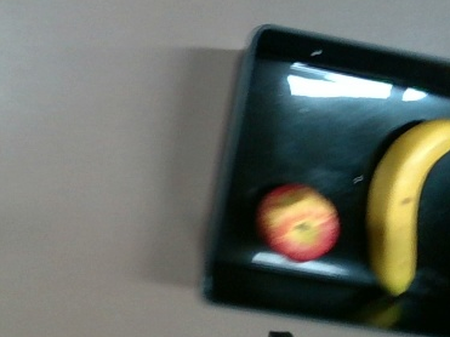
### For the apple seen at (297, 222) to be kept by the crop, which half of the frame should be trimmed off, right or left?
Left.

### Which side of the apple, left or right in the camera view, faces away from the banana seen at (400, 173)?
Left.

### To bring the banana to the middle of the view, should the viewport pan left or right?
Right.

